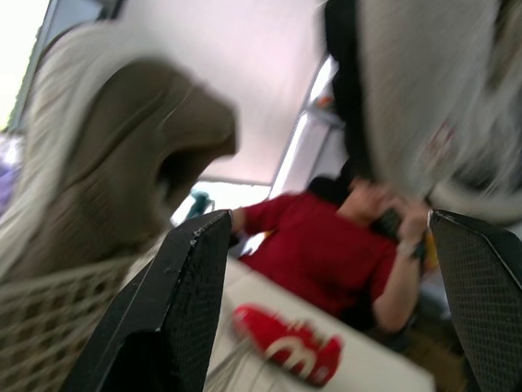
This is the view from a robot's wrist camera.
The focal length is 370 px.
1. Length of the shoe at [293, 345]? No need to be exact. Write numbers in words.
sixteen centimetres
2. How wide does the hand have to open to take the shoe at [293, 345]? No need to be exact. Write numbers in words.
six centimetres
